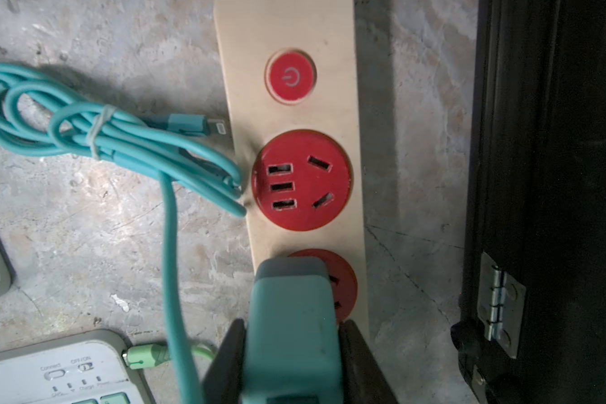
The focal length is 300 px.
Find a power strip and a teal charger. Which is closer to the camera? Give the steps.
Power strip: at (283, 13), depth ~ 10.0 cm
Teal charger: at (292, 363), depth ~ 7.6 cm
Compare the depths: 7.6 < 10.0
Answer: teal charger
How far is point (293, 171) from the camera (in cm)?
11.1
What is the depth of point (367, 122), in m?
0.14
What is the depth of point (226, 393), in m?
0.07
